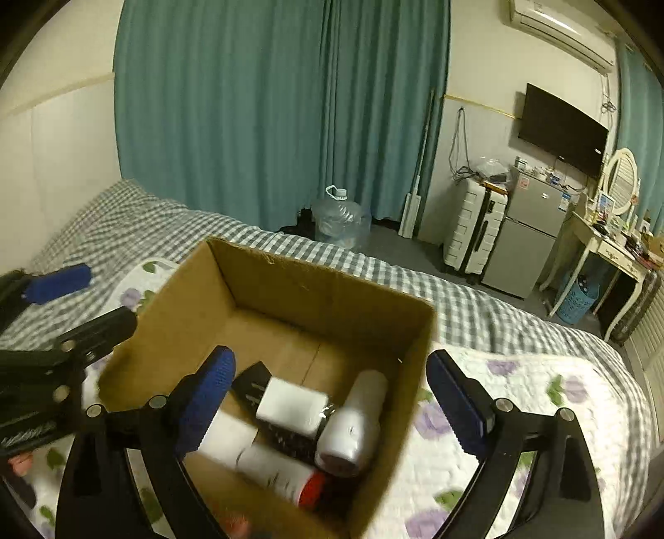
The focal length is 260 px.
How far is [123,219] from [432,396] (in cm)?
74.2

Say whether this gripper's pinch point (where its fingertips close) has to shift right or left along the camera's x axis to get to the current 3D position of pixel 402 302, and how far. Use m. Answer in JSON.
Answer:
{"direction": "right", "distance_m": 0.053}

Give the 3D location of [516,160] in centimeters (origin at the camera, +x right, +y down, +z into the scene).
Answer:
(121.6, -77.1, 121.4)

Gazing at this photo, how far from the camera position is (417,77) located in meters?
1.32

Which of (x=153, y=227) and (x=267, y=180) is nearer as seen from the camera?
(x=153, y=227)

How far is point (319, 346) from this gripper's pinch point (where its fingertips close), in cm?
14.5

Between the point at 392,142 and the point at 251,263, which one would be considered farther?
the point at 392,142

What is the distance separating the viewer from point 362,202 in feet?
6.70

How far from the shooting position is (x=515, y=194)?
1113 mm

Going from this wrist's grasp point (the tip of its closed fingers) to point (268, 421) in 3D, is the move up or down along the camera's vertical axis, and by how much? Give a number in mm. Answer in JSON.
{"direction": "down", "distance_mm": 82}

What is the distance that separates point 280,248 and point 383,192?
1.71 metres

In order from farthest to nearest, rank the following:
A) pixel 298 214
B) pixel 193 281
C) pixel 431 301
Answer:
pixel 298 214
pixel 431 301
pixel 193 281

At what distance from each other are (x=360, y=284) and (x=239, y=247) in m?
0.11

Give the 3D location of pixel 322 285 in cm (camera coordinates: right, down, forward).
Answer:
(-0.7, 0.6, 21.4)

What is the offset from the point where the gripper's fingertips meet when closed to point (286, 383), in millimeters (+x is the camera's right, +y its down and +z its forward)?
(-39, 54, 76)

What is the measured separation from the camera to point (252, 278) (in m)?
0.24

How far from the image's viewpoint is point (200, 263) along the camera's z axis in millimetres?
220

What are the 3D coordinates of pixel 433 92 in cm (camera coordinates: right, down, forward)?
(72.6, -132.1, 135.8)

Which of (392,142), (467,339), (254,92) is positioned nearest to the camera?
(467,339)

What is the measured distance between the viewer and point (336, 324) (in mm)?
250

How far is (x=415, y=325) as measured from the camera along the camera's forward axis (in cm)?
20.1

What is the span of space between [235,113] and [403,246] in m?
1.44

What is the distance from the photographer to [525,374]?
0.22 meters

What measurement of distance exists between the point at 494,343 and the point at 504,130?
1.72m

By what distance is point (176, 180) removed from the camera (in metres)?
0.94

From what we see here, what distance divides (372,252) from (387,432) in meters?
1.66

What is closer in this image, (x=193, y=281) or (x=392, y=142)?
(x=193, y=281)
